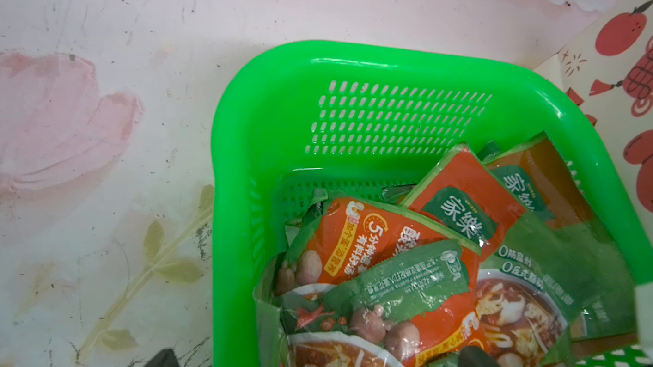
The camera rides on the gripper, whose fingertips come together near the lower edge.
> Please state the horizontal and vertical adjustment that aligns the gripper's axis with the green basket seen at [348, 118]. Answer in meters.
It's 0.021 meters to the right and 0.030 meters up in the gripper's frame.
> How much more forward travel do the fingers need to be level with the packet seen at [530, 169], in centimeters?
Close to 14.7 centimeters.
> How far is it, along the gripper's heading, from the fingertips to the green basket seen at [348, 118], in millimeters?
159 millimeters forward.
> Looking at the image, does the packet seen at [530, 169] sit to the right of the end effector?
yes
